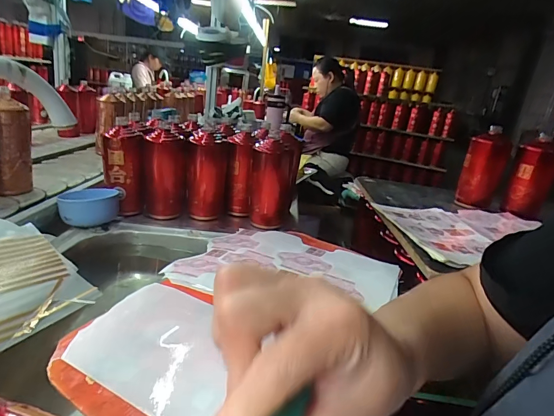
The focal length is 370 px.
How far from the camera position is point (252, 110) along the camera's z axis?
6.144ft

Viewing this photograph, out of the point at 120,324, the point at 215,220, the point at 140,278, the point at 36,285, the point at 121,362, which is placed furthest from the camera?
the point at 215,220

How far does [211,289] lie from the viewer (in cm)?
50.1

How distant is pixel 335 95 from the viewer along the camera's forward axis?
2.076 m

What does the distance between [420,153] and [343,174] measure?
1.702ft

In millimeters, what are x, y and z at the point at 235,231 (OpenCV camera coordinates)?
(-84, 46, 728)

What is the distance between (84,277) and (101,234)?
105mm

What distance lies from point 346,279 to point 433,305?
27.8 centimetres

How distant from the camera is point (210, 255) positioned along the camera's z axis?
0.607m

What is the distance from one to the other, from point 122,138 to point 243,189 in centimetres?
26.4

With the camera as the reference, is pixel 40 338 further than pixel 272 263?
No

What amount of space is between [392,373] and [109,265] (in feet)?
1.885

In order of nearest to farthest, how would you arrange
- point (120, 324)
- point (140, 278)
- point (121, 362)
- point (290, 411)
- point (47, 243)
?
point (290, 411) → point (121, 362) → point (120, 324) → point (47, 243) → point (140, 278)

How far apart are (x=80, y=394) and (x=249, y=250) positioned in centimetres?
35.1

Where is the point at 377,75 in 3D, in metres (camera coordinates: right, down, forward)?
(0.620, -0.829, 2.374)

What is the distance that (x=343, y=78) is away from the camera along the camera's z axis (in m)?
2.081

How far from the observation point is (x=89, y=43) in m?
2.337

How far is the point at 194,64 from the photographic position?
272.1 centimetres

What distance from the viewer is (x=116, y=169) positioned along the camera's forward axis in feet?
2.238

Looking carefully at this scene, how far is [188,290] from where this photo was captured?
494 mm

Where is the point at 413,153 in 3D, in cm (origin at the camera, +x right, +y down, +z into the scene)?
(92.8, -37.3, 262.4)

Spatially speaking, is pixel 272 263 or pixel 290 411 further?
pixel 272 263

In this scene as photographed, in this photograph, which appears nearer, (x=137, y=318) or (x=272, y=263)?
(x=137, y=318)
